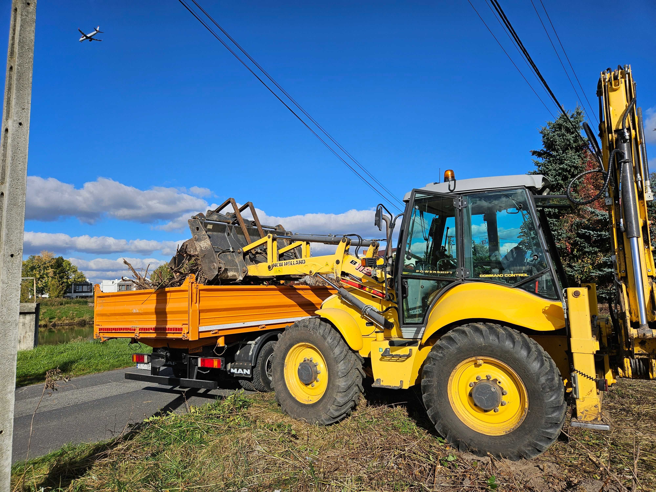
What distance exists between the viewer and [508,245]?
4.27 metres

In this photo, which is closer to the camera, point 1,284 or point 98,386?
point 1,284

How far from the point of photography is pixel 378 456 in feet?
12.6

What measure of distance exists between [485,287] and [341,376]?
187cm

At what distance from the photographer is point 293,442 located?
168 inches

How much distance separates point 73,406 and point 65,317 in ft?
88.8

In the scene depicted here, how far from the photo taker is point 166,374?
23.3 feet

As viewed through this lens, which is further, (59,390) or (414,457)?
(59,390)

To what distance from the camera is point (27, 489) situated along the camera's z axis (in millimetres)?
3410

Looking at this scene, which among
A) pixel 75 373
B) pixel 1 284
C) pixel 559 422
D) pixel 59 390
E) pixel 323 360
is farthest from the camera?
pixel 75 373

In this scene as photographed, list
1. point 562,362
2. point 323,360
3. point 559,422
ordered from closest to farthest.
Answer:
point 559,422 < point 562,362 < point 323,360

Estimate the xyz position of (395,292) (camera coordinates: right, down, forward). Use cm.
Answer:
(79, 54, 489)

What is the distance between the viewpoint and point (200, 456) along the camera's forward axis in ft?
13.2

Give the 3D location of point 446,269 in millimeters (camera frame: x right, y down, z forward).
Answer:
(1304, 254, 4582)

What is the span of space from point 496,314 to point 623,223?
1.57 meters

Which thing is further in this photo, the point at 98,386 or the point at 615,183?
the point at 98,386

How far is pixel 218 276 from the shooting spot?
699cm

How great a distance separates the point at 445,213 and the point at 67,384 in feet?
27.2

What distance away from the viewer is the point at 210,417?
5133 mm

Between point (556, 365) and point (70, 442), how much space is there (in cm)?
540

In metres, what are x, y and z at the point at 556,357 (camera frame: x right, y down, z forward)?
(2.28, 1.12, 4.17)

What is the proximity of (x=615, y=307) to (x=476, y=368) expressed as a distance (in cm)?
189

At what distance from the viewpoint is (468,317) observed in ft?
13.0
